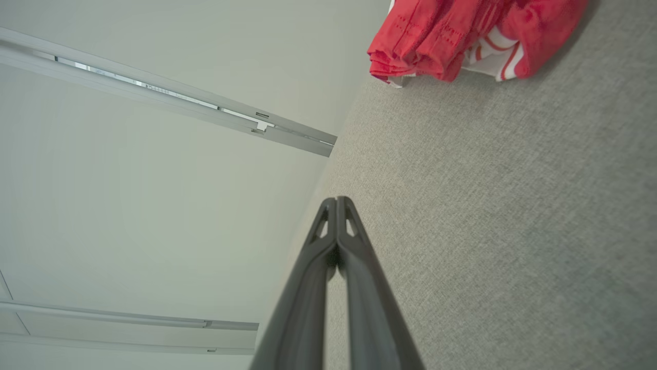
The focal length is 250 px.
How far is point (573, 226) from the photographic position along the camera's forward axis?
0.367 feet

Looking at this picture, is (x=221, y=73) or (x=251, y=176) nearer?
(x=221, y=73)

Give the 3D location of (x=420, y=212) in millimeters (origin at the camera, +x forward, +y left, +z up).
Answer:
(196, -70, -22)

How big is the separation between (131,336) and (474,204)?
150.8 centimetres

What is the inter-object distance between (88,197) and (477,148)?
1.02 metres

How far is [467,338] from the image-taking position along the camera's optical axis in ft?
0.47

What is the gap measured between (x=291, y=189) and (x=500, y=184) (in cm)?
73.7

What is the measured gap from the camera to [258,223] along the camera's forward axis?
0.91 meters

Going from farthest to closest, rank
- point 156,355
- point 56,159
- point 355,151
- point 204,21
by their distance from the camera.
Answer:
point 156,355 → point 56,159 → point 204,21 → point 355,151

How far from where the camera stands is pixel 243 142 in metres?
0.74

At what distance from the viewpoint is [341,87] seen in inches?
27.49

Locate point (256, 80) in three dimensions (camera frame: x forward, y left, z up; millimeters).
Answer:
(659, 191, 271)

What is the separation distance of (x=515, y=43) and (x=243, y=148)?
0.70 meters

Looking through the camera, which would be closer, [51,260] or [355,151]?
[355,151]

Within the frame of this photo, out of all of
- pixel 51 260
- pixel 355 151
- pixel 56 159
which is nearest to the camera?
pixel 355 151

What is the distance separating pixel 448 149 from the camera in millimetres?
186

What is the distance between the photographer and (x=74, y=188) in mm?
721

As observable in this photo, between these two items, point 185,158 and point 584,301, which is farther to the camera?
point 185,158

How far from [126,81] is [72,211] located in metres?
0.49

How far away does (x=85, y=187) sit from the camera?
0.73 meters

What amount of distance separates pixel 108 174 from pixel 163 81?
0.34 m

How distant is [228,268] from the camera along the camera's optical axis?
1.02 m

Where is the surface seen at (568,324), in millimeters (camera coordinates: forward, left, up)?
(106, -104, -61)
